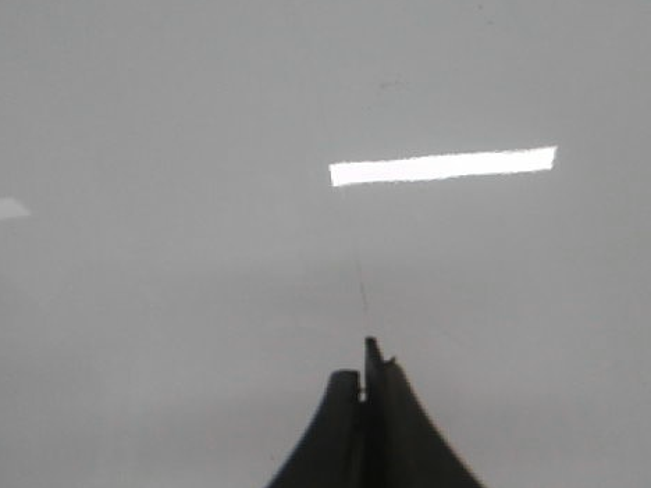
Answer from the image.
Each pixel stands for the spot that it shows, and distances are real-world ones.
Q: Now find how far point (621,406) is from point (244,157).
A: 0.200 meters.
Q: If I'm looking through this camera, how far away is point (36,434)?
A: 0.330 meters.
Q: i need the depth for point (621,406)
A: 0.295 meters.
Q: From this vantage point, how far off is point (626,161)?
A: 0.296 meters.
